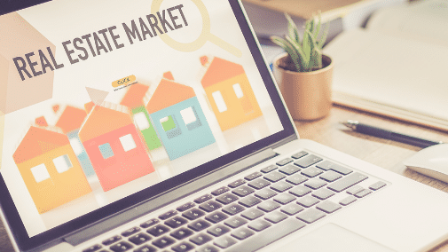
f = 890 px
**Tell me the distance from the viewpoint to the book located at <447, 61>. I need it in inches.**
39.0 in

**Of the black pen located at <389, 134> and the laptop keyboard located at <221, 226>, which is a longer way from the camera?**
the black pen

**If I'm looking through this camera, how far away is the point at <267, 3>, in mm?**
1085 mm

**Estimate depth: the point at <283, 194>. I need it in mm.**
744 mm

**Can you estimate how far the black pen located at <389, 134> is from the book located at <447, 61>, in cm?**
17.1 cm

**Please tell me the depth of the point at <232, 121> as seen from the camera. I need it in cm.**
80.8 cm

